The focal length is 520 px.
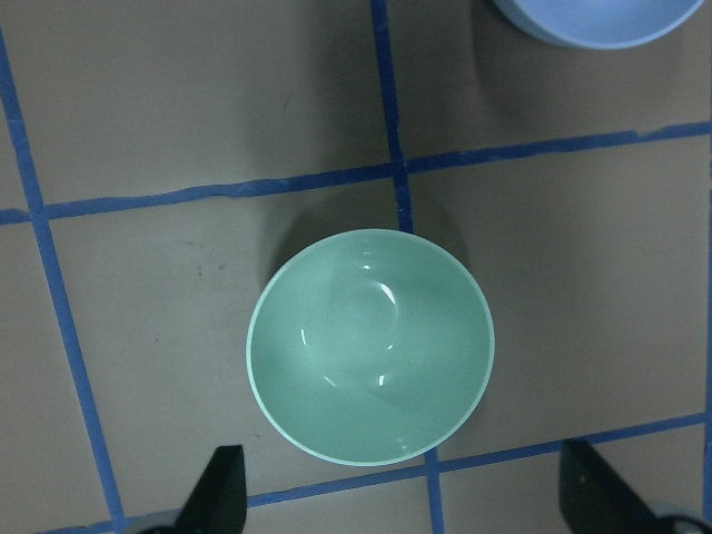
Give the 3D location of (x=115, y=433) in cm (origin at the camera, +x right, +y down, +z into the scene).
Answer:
(-17.7, 11.9, 37.4)

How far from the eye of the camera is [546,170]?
0.370m

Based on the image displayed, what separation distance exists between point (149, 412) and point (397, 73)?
0.295 metres

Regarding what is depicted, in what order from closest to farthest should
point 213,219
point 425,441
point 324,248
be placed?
1. point 324,248
2. point 425,441
3. point 213,219

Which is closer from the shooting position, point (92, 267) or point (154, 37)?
point (154, 37)

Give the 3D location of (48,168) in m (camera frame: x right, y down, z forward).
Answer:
(-0.200, -0.065, 0.332)

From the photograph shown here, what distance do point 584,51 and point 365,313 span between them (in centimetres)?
23.6

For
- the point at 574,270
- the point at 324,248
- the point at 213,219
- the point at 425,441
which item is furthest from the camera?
the point at 574,270

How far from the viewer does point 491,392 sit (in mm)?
402

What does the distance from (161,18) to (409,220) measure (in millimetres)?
206

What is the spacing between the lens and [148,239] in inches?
13.73

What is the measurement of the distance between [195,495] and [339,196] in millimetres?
261

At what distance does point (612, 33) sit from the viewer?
0.994 feet

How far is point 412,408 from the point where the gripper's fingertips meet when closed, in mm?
196

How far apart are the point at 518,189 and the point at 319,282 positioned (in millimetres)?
157

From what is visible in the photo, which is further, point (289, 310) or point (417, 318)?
point (417, 318)

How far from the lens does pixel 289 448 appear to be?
39.2cm

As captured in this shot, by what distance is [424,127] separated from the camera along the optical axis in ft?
1.159

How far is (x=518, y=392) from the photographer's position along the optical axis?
1.328ft

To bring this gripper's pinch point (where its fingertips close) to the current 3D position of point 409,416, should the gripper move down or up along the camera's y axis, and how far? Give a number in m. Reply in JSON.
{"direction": "down", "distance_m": 0.042}

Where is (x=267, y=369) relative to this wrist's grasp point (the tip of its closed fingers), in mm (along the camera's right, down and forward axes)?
(-69, 5, 158)

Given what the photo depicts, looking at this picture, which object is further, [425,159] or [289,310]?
[425,159]

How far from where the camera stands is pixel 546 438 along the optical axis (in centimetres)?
41.7

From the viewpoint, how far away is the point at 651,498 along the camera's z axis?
1.446ft

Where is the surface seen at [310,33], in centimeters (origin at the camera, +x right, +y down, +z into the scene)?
(-3.1, -15.2, 33.3)

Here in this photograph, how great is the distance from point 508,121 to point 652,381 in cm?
24.1

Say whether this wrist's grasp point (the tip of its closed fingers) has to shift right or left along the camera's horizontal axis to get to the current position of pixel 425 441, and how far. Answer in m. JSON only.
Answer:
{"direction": "right", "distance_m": 0.030}
